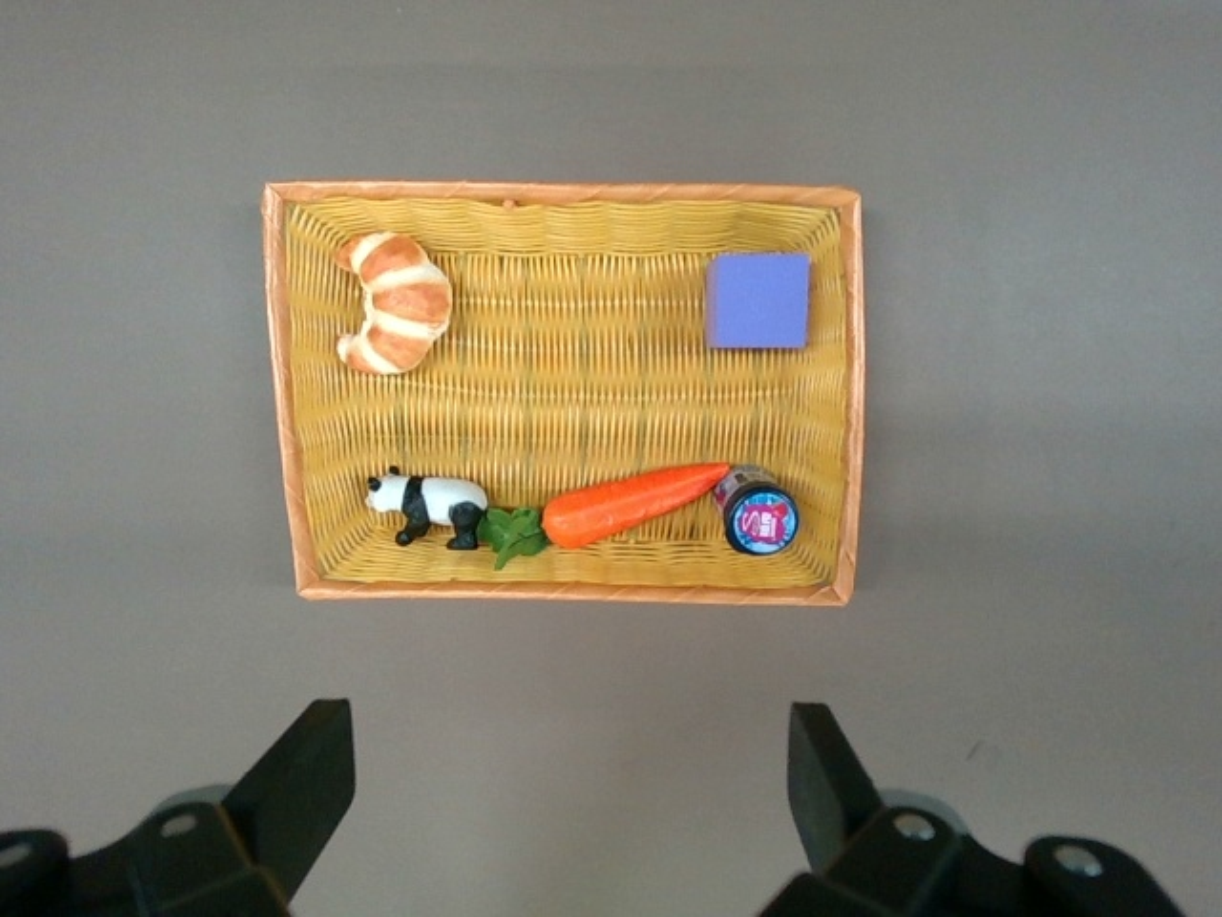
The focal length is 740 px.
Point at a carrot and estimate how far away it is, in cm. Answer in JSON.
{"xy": [579, 516], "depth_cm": 54.4}
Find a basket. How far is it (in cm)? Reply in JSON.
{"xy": [569, 373], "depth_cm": 56.2}
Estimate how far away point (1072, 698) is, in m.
0.599
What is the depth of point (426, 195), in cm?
49.3
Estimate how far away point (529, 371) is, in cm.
56.2
